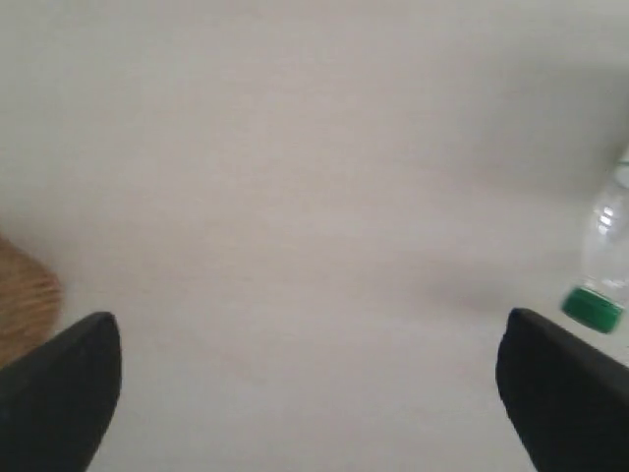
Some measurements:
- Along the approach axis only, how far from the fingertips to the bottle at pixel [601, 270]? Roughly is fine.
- roughly 8 inches
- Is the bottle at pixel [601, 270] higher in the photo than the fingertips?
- yes
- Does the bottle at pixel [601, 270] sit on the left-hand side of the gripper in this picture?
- no
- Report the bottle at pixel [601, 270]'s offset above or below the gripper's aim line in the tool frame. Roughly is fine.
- 3 inches down
